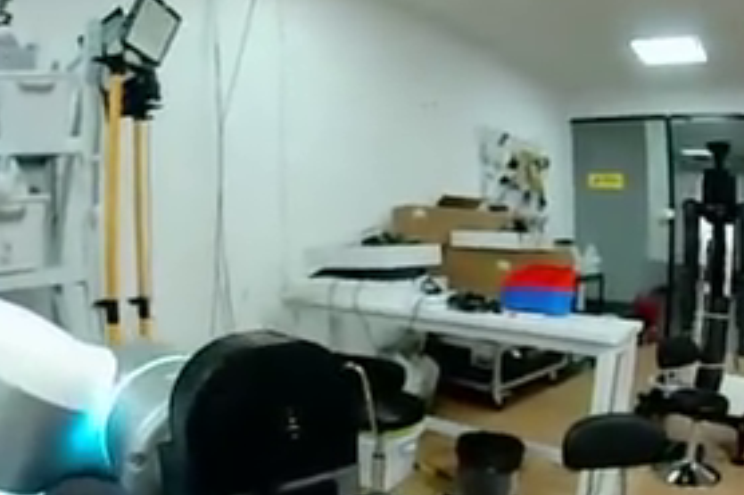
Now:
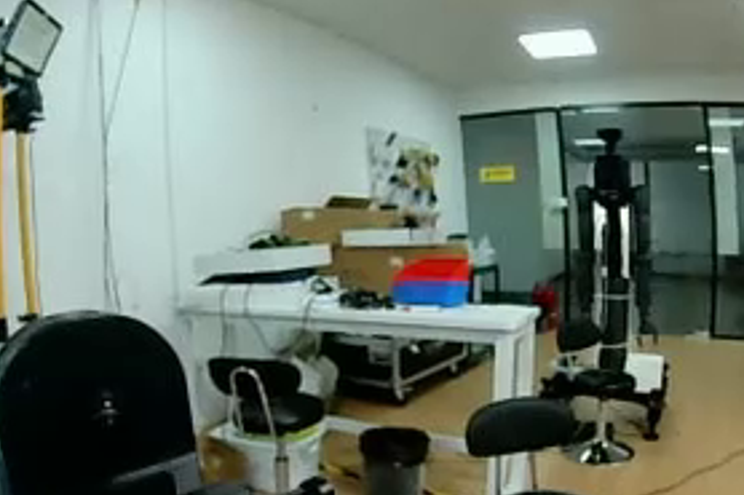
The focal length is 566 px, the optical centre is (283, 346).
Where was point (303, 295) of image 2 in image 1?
[413, 295]
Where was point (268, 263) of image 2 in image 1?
[379, 260]
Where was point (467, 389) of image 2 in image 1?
[564, 398]
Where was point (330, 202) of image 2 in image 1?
[441, 200]
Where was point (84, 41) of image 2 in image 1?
[200, 31]
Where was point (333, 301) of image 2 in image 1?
[441, 302]
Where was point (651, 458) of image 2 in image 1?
[737, 484]
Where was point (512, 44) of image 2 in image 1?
[623, 49]
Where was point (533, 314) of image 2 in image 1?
[636, 328]
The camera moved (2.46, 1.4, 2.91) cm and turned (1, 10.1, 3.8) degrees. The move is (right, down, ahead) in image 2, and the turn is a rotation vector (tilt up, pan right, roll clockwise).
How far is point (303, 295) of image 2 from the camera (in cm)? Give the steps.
In image 1: (413, 295)
Lens distortion: small
Without the rotation = (413, 295) rotated by (-1, -10.1, -3.8) degrees = (308, 301)
Parallax in y = 301 - 295 = 6 px, too small to triangulate
Depth: about 219.1 cm
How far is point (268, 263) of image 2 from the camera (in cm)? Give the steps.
In image 1: (379, 260)
Lens distortion: small
Without the rotation = (379, 260) rotated by (-1, -10.1, -3.8) degrees = (273, 268)
Parallax in x = 273 - 268 = 5 px, too small to triangulate
Depth: about 228.0 cm
